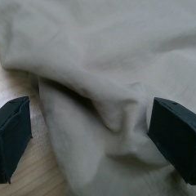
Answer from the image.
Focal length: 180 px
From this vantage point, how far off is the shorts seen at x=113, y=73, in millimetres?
114 millimetres

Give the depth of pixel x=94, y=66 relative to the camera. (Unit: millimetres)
108 millimetres

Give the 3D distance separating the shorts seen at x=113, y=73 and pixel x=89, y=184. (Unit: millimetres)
65 millimetres

